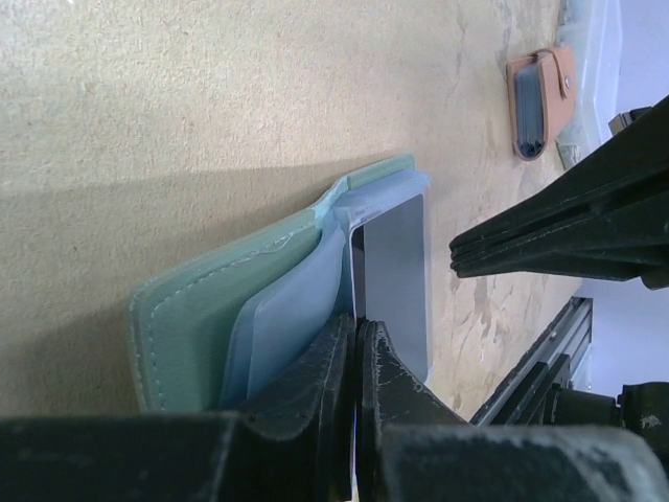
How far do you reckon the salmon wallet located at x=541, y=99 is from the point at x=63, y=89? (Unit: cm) 30.9 cm
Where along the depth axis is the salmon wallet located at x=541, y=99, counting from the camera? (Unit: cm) 31.6 cm
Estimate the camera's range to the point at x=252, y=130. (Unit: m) 0.144 m
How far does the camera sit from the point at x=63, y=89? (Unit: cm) 10.4 cm
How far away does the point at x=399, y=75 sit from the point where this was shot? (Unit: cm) 20.9 cm
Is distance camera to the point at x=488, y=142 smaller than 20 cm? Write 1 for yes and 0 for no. 0
